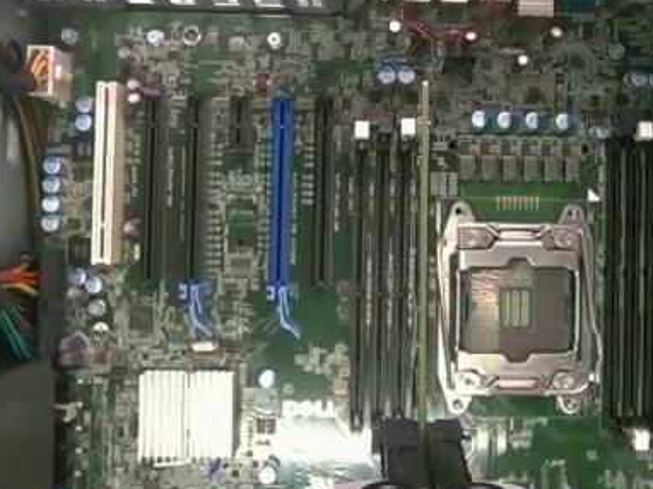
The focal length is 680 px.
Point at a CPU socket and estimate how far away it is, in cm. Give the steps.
Position in the image: (517, 301)
Edge pixels: (519, 224), (519, 395)
Size in pixels = 395 - 224 = 171 px
Physical size: about 8.3 cm
Depth = focal length * physical size / size in pixels = 680 * 8.3 / 171 = 33.0 cm
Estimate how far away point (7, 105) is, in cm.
30.5
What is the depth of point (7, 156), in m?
0.30
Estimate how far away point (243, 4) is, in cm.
31.7
